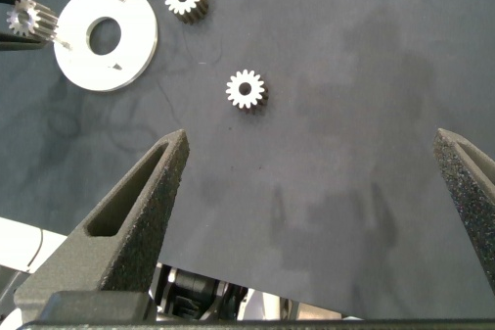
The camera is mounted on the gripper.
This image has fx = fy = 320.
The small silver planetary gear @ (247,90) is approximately 4 cm in width.
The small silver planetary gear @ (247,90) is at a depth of 35 cm.
